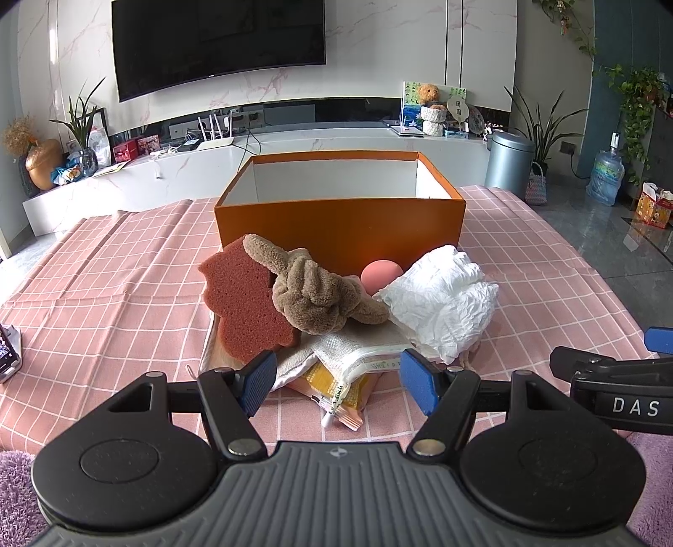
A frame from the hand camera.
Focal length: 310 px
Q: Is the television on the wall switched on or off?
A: It appears to be off, as its screen is dark.
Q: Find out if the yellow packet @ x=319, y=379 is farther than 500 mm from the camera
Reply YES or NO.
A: NO.
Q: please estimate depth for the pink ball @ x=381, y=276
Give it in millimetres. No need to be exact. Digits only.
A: 351
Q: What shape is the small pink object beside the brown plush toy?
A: It looks round, like a ball.
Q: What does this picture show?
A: Black robot arms with blue-tipped grippers face a table with a pink checked cloth, where a pile of soft and packaged items sits in front of an orange box in a living room.
